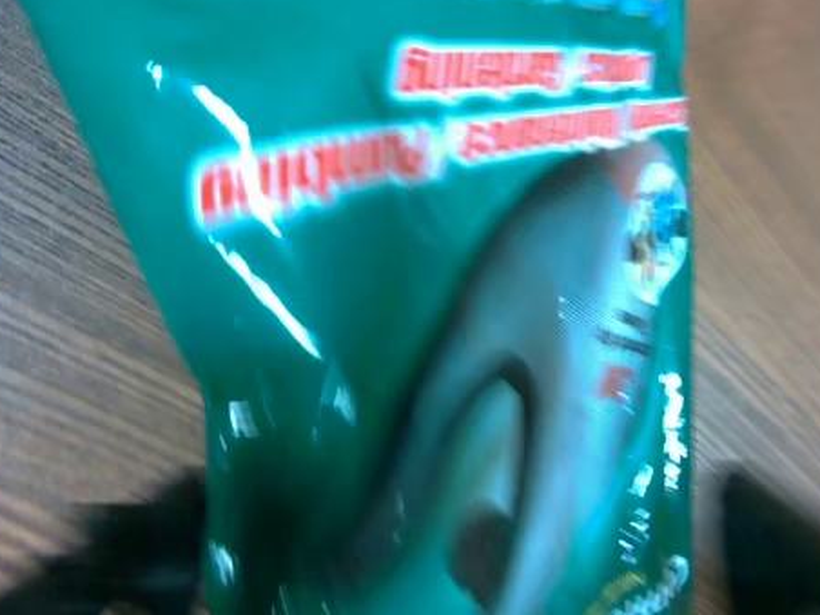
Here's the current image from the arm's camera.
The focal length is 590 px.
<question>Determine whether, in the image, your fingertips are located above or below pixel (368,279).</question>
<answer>below</answer>
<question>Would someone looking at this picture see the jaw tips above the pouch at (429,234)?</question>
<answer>no</answer>
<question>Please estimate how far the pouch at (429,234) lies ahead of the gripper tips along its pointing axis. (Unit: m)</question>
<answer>0.024 m</answer>
